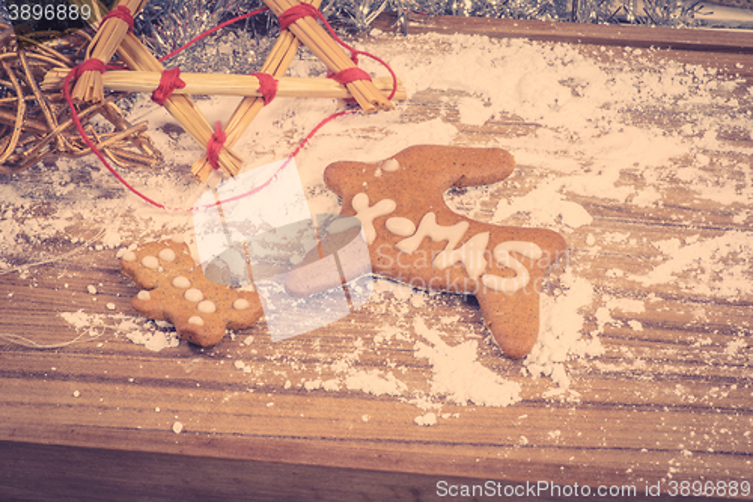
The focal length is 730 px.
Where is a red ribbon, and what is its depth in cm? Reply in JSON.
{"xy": [216, 145], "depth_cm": 26.0}
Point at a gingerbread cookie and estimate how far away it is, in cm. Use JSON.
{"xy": [446, 234], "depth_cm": 25.5}
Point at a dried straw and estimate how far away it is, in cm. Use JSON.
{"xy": [225, 83], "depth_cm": 25.9}
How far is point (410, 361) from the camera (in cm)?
24.4
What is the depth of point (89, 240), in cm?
26.8
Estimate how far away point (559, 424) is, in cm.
23.2
